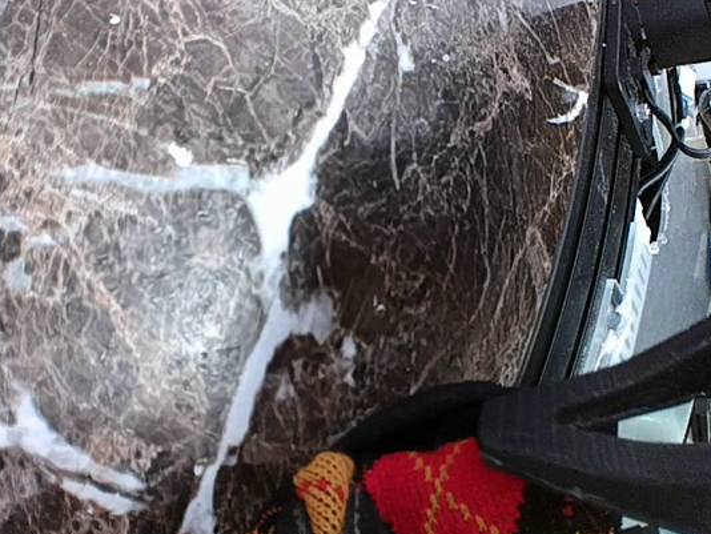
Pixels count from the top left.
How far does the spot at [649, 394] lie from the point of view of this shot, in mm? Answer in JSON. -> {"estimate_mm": 83}
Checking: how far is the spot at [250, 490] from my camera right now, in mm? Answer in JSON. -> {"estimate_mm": 91}
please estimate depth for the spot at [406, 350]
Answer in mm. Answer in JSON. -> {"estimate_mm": 120}
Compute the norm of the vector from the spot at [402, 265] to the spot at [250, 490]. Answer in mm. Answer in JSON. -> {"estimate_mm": 66}
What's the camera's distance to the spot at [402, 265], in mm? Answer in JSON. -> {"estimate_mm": 117}
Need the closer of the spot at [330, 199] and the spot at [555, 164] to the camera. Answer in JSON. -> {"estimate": "spot at [330, 199]"}
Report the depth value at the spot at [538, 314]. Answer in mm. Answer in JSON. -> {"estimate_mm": 166}
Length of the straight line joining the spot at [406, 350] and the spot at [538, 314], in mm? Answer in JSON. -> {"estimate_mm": 73}
